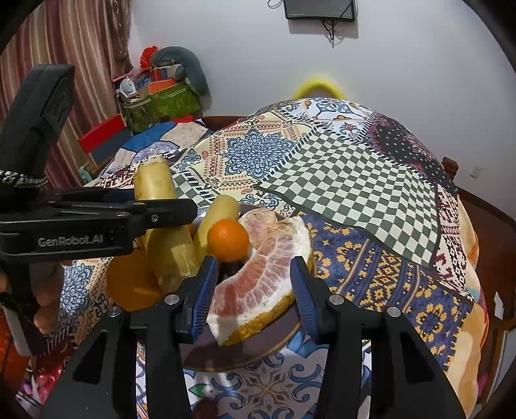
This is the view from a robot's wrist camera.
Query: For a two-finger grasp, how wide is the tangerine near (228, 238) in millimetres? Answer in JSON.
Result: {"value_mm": 35}
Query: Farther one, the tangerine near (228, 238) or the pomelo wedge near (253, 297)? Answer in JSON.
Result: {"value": "tangerine"}
